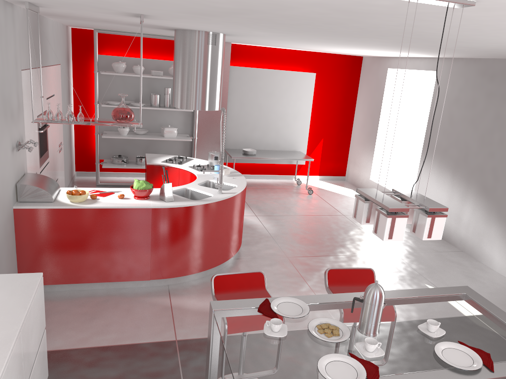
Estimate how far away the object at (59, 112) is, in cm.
404.3
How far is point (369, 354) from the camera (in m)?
2.090
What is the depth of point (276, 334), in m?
2.181
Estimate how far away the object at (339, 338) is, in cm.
222.3
